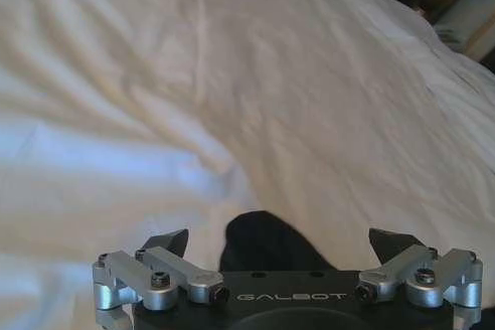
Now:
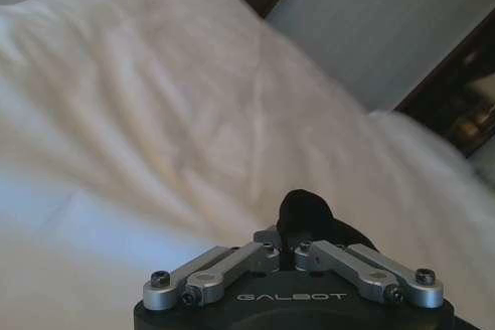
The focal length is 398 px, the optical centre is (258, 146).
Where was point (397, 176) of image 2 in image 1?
[353, 54]
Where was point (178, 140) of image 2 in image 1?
[123, 60]
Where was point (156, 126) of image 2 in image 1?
[100, 51]
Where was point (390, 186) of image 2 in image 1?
[344, 65]
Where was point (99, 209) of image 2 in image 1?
[60, 135]
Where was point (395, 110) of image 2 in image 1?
out of view
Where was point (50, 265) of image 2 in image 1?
[32, 183]
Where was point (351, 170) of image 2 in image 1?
[302, 57]
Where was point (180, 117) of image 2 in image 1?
[123, 37]
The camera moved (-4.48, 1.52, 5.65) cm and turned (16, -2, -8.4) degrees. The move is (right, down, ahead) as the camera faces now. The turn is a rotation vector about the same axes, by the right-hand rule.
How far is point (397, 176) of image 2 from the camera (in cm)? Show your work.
In image 1: (353, 54)
Lens distortion: small
Without the rotation = (353, 54) rotated by (-16, 2, 8.4) degrees = (370, 182)
Disparity in x = 370 − 397 = -27 px
Pixels from centre = 370 − 258 = 112 px
Depth = (focal length × move right − pixels from centre × move ahead) / disparity = (398 × (-4.48) − 112 × 5.65) / (-27) = (-1783.04 − 632.8) / (-27) = -2415.84 / (-27) = 89.5 cm
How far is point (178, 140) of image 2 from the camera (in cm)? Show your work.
In image 1: (123, 60)
Lens distortion: small
Without the rotation = (123, 60) rotated by (-16, 2, 8.4) degrees = (147, 155)
Disparity in x = 147 − 178 = -31 px
Pixels from centre = 147 − 258 = -111 px
Depth = (focal length × move right − pixels from centre × move ahead) / disparity = (398 × (-4.48) − (-111) × 5.65) / (-31) = (-1783.04 − (-627.15)) / (-31) = -1155.89 / (-31) = 37.3 cm
